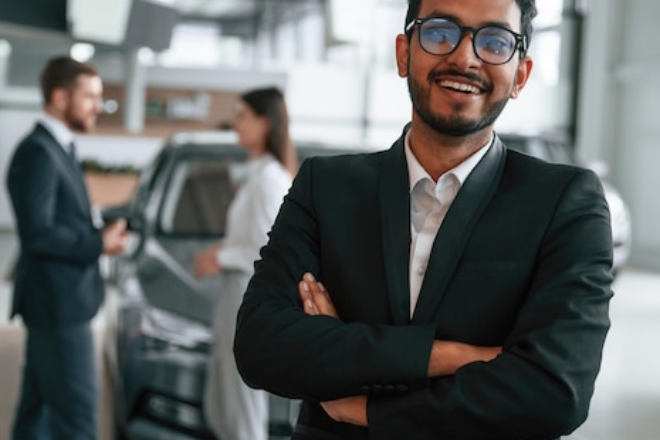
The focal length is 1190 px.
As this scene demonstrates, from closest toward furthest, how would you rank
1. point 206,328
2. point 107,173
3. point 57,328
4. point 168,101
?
point 57,328 → point 206,328 → point 107,173 → point 168,101

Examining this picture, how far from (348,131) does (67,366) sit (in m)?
15.4

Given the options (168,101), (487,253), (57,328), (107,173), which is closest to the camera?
(487,253)

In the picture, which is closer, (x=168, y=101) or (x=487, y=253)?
(x=487, y=253)

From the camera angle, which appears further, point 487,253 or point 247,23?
point 247,23

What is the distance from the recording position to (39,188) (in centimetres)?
393

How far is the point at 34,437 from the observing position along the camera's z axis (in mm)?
4296

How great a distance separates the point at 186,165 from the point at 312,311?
3871mm

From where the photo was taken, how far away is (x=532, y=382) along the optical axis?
171 centimetres

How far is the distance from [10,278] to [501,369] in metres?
10.9

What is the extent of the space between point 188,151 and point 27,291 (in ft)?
5.96

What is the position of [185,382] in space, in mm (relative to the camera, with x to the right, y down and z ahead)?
(-562, 631, 4632)

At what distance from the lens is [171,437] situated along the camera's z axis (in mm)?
4636

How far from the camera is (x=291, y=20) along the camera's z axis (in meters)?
19.3

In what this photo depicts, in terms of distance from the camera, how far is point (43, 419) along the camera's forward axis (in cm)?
433

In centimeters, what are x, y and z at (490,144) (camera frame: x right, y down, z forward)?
(25, -12, 185)

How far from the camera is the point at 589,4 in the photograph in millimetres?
19114

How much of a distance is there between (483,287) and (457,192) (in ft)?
0.52

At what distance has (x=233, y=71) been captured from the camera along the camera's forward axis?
1833cm

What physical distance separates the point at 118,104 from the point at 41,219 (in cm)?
1425

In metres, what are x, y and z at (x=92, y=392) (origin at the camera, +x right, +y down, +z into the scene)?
(-0.79, 0.58, 3.99)

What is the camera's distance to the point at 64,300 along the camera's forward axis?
396 centimetres

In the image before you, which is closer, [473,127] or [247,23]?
[473,127]
